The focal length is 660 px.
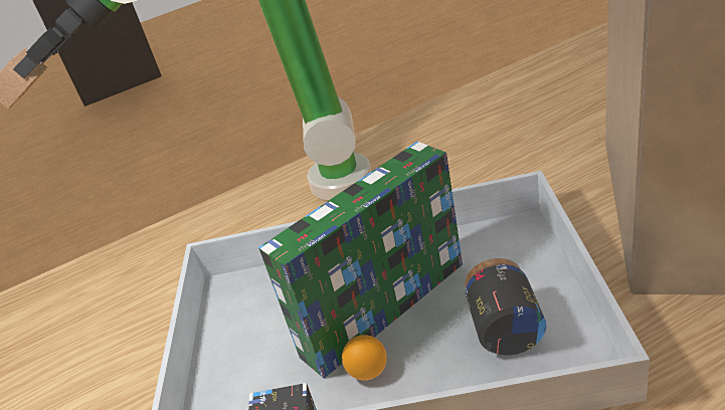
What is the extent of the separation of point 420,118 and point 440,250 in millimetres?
524

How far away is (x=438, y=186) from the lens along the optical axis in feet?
3.089

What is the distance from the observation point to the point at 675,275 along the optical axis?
2.977ft

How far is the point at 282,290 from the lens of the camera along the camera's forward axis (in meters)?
0.855

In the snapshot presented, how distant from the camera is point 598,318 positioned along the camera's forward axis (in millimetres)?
904

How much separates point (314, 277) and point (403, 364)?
7.43 inches

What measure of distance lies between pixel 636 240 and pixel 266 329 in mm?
542

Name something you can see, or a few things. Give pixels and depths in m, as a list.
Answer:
- jar (504, 308): 0.844 m
- box (13, 81): 1.094 m

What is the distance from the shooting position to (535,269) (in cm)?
101.2

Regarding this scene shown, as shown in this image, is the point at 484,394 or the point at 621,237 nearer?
the point at 484,394

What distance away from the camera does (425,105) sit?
4.908 ft

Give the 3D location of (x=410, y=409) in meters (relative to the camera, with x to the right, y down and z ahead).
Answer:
(0.056, 0.239, 0.781)

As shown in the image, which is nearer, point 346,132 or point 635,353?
point 635,353

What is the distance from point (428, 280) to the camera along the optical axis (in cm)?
100.4

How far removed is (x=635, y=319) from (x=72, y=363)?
33.21 inches

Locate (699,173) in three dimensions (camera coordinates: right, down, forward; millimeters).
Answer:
(402, -38, 806)

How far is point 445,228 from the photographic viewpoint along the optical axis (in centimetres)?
98.7

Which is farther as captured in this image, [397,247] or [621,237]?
[621,237]
